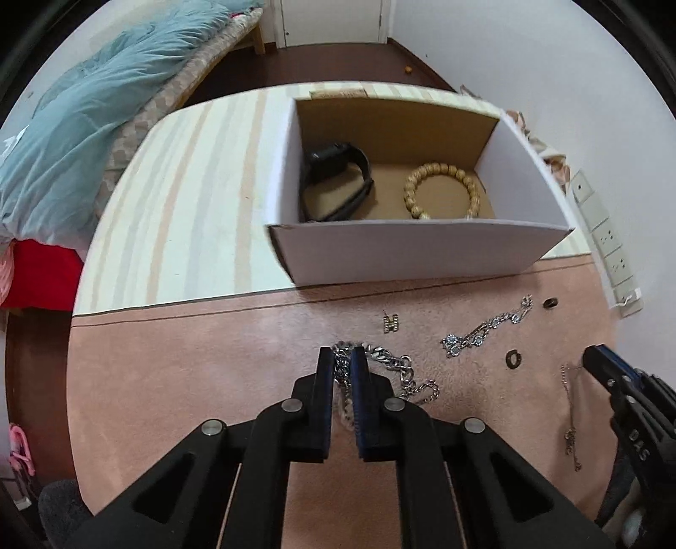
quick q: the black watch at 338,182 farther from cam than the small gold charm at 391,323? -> yes
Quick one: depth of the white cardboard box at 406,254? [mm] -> Somewhere near 135 millimetres.
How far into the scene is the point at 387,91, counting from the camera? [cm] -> Roughly 27.7 centimetres from the viewpoint.
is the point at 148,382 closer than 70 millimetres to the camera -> no
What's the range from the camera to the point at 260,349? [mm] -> The point at 260,349 sits about 156 millimetres away.
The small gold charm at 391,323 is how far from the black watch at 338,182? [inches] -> 4.8 inches
